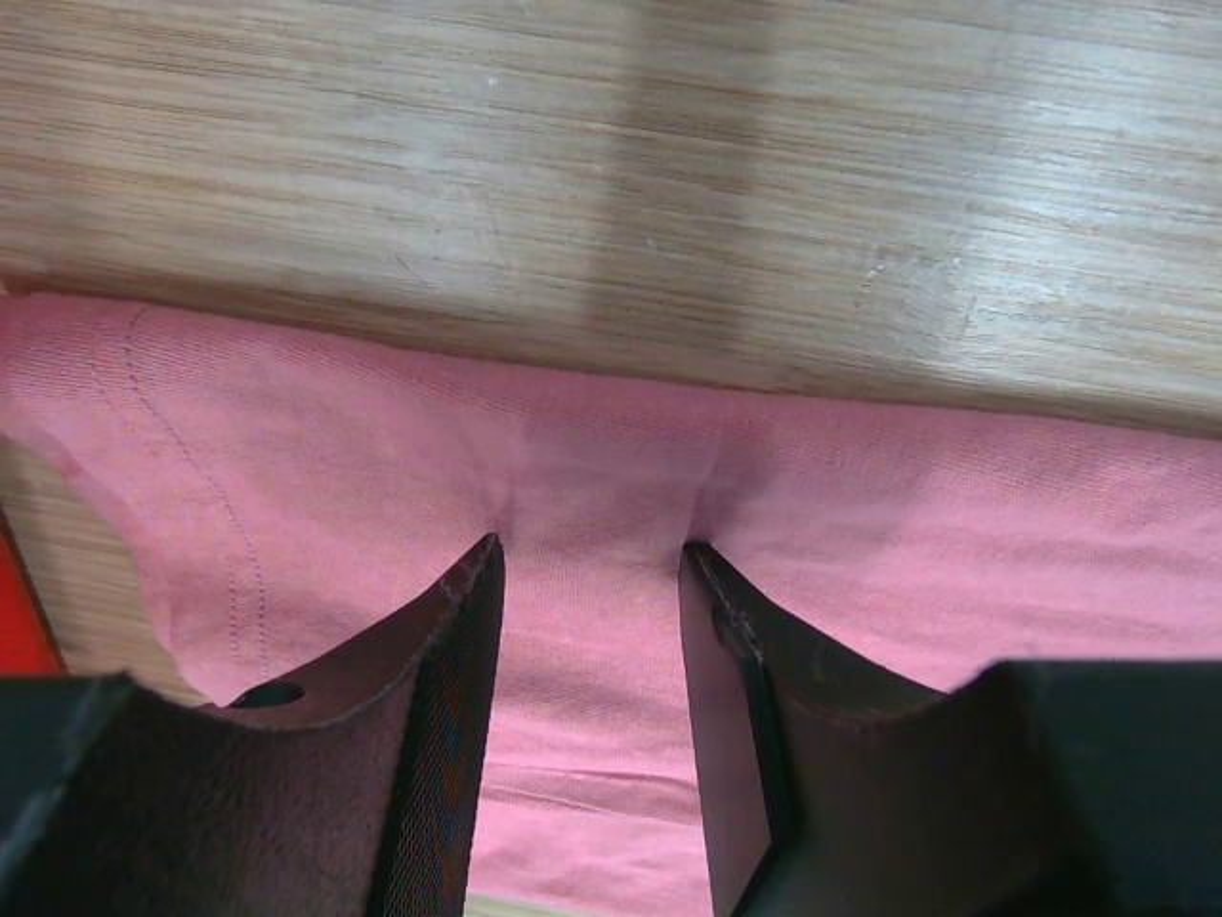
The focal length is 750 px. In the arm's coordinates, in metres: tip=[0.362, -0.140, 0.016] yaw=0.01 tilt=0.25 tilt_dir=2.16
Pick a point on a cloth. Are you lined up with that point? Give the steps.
Cloth: pixel (291, 478)
Spot straight below the gripper: (597, 547)
Error right in the image ≈ -0.061 m
Error up in the image ≈ 0.012 m
Image right, in the arm's axes = (cos(yaw), sin(yaw)) = (cos(0.01), sin(0.01)) = (1.000, 0.010)
Image up, in the arm's axes = (-sin(yaw), cos(yaw)) = (-0.010, 1.000)
Move = error right * image right + error up * image up = -0.061 * (1.000, 0.010) + 0.012 * (-0.010, 1.000) = (-0.061, 0.011) m
Target = tip + move = (0.362, -0.140) + (-0.061, 0.011) = (0.301, -0.129) m
Length of the move = sqrt((-0.061)^2 + 0.011^2) = 0.062 m
Lined up (within 0.02 m)? 0.062 >= 0.02, so no
